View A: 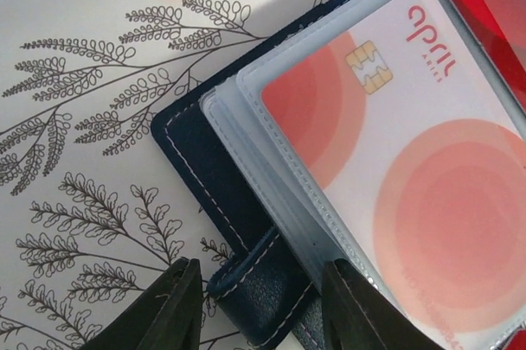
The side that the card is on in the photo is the right.
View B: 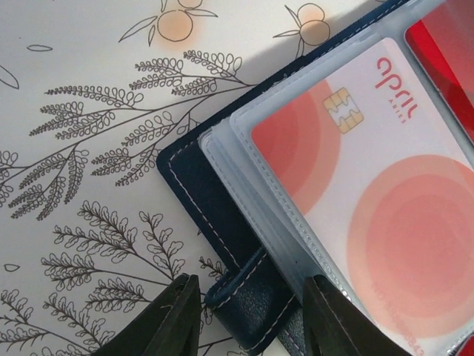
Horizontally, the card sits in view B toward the right.
